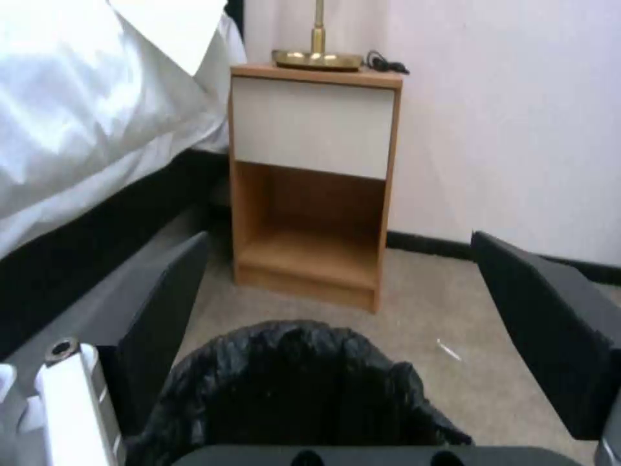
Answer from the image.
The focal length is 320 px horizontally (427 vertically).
What's the z-distance of the surface at 217,200 from the camera?
Options: 1.113 m | 2.385 m
1.113 m
Depth of the surface at 559,117 from the viewer?
Options: 0.886 m | 1.845 m
0.886 m
In this picture, how far from the camera is the surface at 111,112?
Options: 0.718 m | 1.202 m | 0.429 m
0.429 m
Determine whether the surface at 317,306 is positioned at a distance of less than 1.6 m from the camera.
Options: No | Yes
Yes
Find the depth of the surface at 292,347.
Options: 0.783 m | 1.188 m | 0.341 m | 0.517 m
0.341 m
What's the z-distance of the surface at 61,69 from the camera?
Options: 0.248 m | 0.543 m | 0.367 m
0.367 m
The surface at 31,328 is how far from the camera?
Options: 0.419 m | 0.718 m
0.419 m
